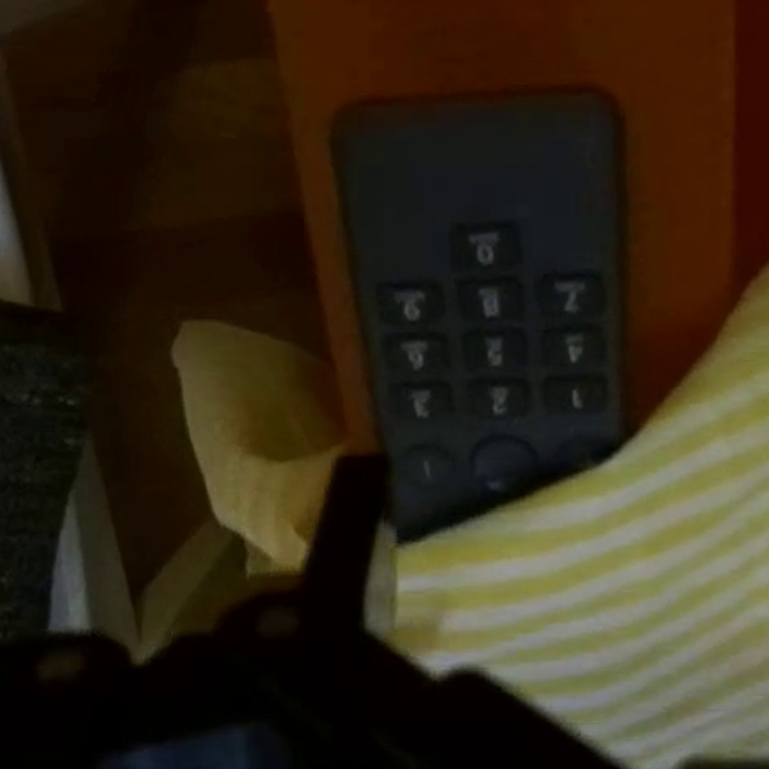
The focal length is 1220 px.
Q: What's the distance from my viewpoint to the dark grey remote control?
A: About 19.3 centimetres.
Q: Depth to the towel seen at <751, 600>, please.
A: About 24.2 centimetres.
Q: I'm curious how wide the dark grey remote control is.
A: About 4.4 centimetres.
